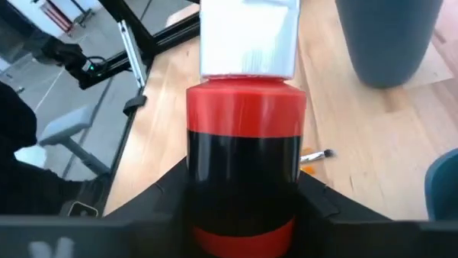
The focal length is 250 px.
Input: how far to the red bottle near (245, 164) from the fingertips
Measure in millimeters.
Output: 44 millimeters
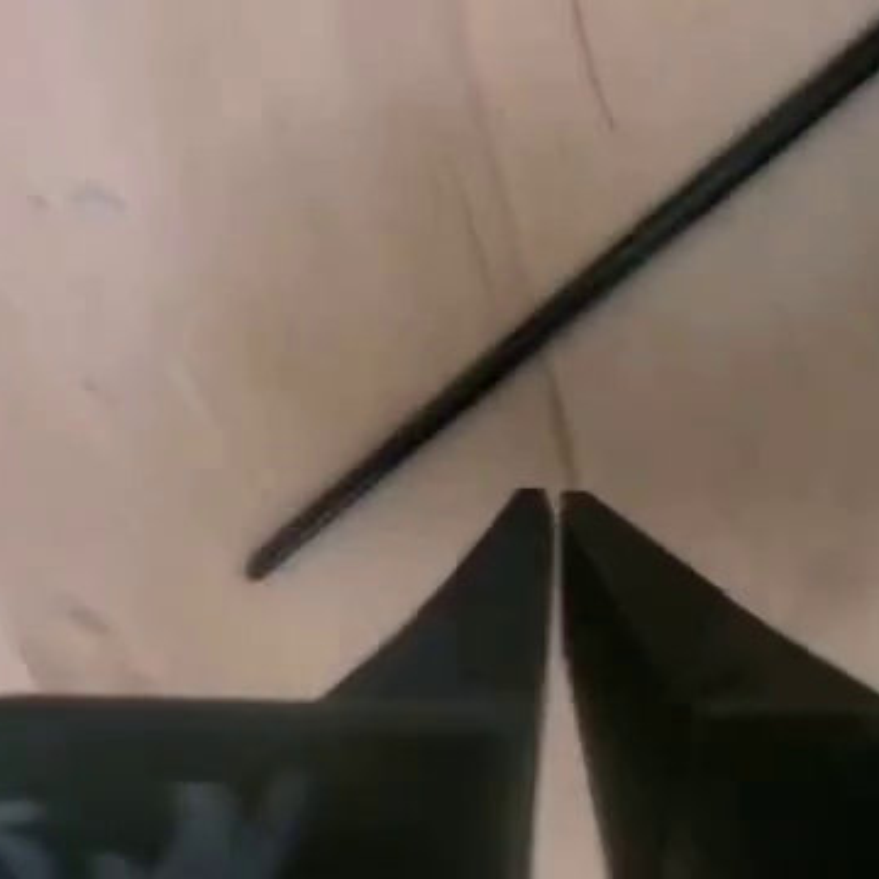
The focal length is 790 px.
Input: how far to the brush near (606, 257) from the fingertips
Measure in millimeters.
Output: 45 millimeters
